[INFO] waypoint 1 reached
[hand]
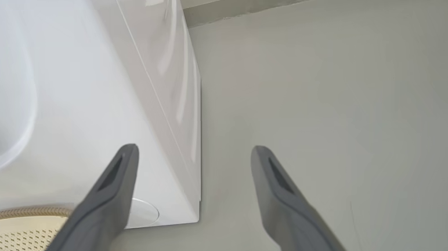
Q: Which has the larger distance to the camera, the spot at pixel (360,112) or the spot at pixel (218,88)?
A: The spot at pixel (218,88)
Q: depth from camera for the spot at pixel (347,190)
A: 0.458 meters
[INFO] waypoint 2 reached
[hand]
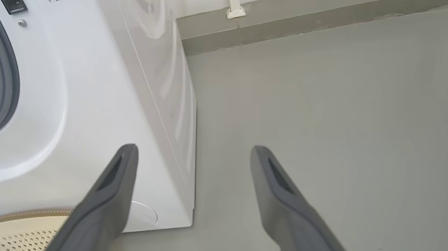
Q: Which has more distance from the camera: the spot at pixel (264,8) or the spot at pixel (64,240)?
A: The spot at pixel (264,8)
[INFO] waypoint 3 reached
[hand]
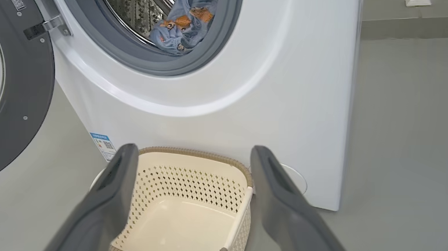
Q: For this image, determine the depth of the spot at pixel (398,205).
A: 0.529 meters
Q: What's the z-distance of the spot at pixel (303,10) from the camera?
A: 0.321 meters
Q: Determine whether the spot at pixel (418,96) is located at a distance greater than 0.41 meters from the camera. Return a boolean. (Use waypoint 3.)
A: True
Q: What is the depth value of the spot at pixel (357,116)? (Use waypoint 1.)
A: 0.546 meters
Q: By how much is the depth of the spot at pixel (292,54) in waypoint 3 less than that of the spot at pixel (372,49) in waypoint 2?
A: 0.482 meters
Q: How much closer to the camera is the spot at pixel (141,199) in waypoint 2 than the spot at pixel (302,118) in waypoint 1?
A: 0.119 meters
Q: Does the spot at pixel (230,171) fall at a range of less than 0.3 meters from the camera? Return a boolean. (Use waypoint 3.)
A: False
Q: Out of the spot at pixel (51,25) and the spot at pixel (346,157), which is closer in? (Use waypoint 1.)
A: The spot at pixel (51,25)
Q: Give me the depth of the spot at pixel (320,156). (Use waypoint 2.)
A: 0.597 meters
